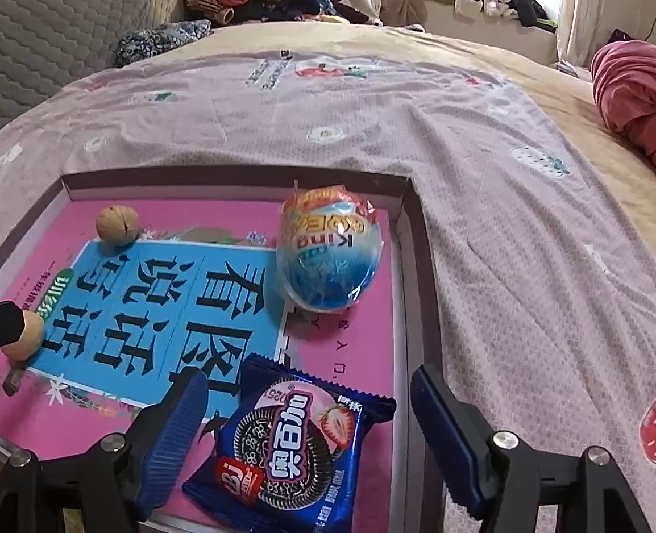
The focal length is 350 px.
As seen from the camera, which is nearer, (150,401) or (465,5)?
(150,401)

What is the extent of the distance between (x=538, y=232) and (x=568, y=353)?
0.356 feet

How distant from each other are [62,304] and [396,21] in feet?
8.189

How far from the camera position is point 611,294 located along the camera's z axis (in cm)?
19.7

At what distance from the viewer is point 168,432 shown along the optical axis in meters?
0.076

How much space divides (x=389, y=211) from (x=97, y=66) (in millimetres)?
1035

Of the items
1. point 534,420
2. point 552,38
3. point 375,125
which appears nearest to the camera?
point 534,420

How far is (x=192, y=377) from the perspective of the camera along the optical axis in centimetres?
10.0

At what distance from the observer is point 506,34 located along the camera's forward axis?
1894 millimetres

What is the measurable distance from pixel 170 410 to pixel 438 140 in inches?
12.58

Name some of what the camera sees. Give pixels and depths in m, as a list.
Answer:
- blue cookie packet (291,467): 0.108 m

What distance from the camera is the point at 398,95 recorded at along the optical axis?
0.410 metres

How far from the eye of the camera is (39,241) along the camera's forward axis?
222mm

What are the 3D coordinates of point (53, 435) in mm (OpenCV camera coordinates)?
(-143, 88, 124)

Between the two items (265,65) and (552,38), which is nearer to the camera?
(265,65)

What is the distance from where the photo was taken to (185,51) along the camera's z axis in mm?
782

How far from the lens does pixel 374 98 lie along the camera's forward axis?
39.6 cm

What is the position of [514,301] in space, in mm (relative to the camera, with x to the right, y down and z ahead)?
(115, 21, 193)
